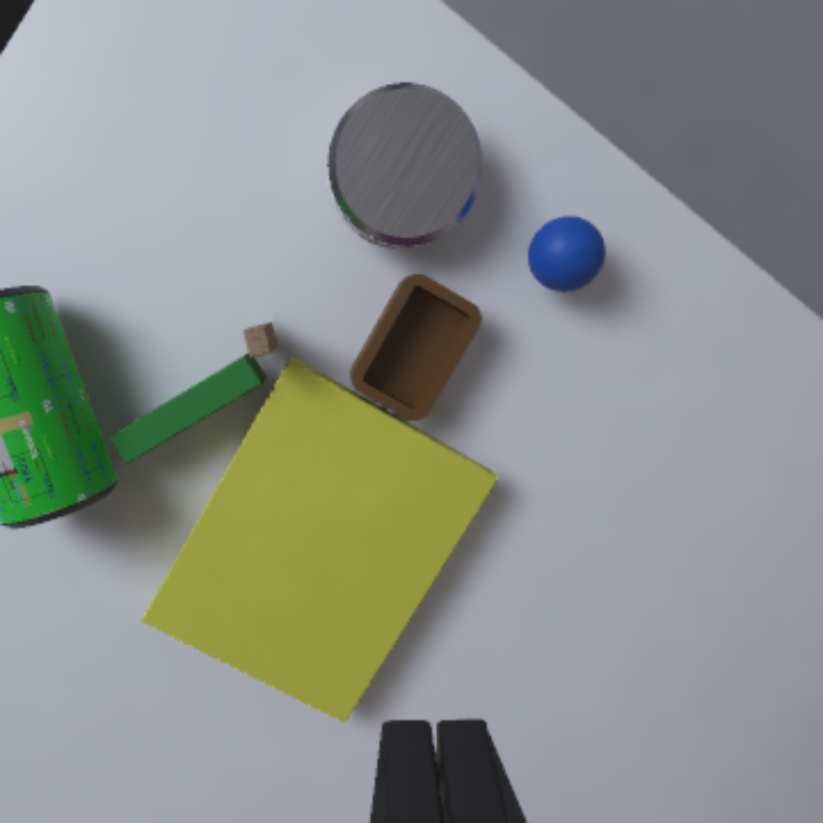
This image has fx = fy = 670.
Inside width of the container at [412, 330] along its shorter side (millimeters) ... 38
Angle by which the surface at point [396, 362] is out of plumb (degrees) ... 90
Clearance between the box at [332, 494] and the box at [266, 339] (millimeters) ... 10
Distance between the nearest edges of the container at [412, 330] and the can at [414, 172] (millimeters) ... 16
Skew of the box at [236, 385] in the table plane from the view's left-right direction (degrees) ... 30
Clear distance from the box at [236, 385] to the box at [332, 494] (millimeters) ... 7
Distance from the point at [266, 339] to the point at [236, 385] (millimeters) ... 41
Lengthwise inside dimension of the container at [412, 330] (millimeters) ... 64
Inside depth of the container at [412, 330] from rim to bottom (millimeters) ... 19
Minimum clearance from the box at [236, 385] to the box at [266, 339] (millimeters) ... 5
